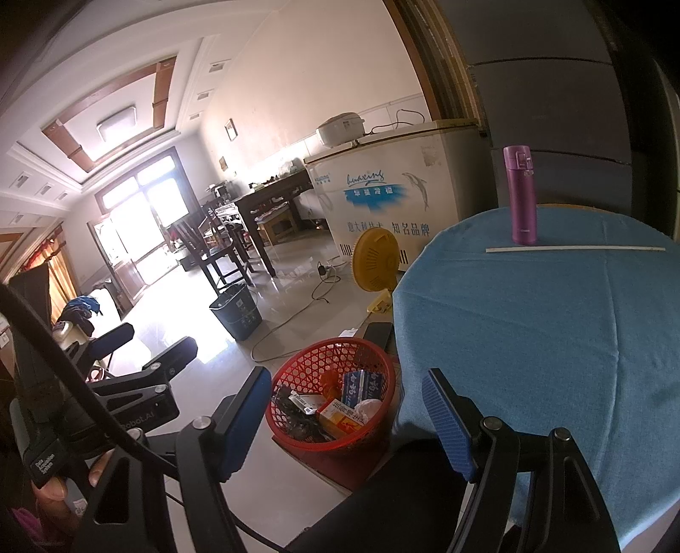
Estimate the distance from the camera to pixel 472,455. In centimetres, please. Digits only.
7
Compared with pixel 333,454, is pixel 281,300 farther from the camera? Reply YES or NO.
YES
Nearer to camera: pixel 133,311, or pixel 413,146?
pixel 413,146
Between pixel 206,159 and pixel 458,292, which is further from where the shot was taken?
pixel 206,159
Say how far pixel 206,159 is from pixel 133,311. In centimetres, please. Digits only.
387
